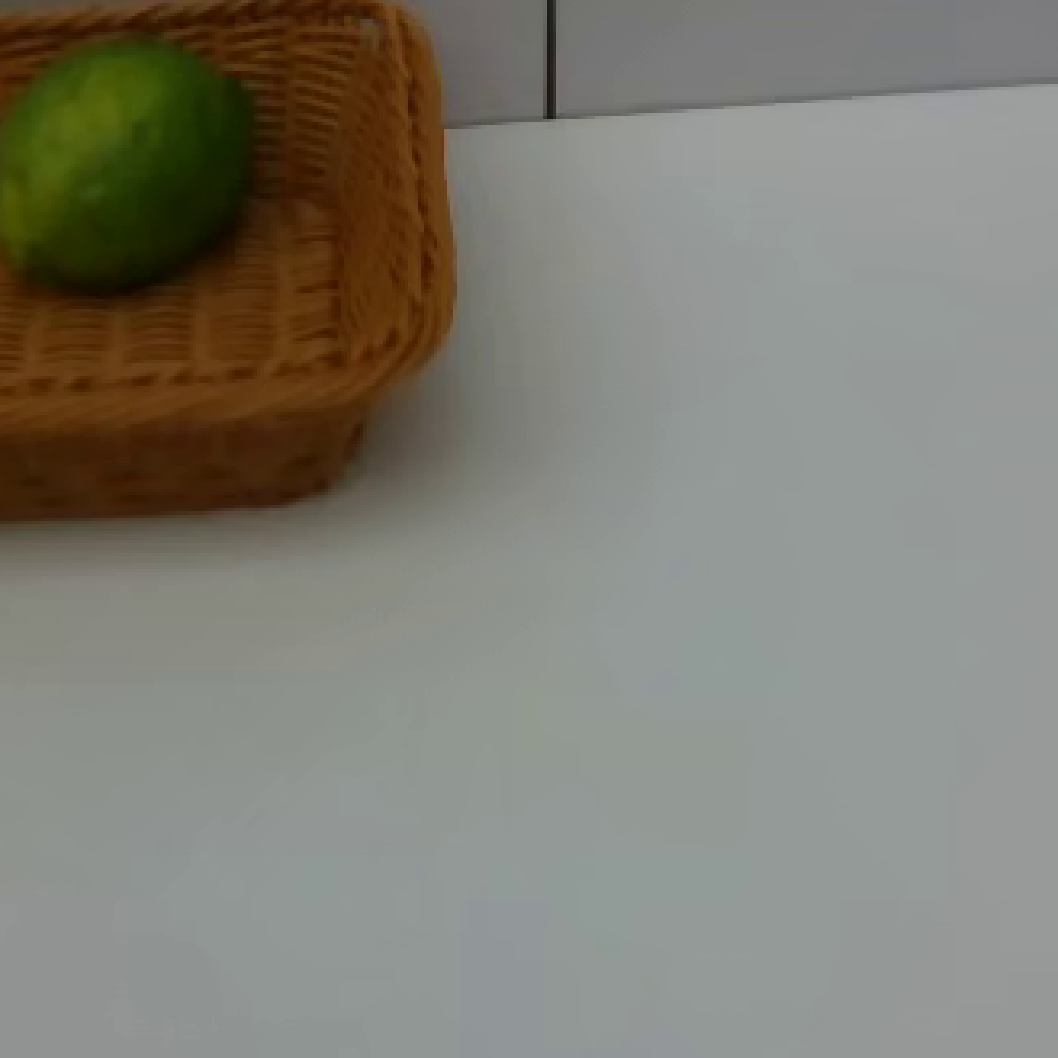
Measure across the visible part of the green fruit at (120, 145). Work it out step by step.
Physical span ≈ 7.3 cm
Edges: (120, 40), (120, 287)
Apparent span = 287 - 40 = 247 px
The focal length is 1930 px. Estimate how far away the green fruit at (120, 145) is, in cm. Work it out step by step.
Depth = focal length · physical span / apparent span = 1930 · 7.3 / 247 = 57.0 cm
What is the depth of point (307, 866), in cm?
45.9
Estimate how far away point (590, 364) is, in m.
0.578
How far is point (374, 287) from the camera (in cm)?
55.3
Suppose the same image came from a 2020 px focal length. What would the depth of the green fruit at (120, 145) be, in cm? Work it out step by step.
Depth = focal length · physical span / apparent span = 2020 · 7.3 / 247 = 59.7 cm
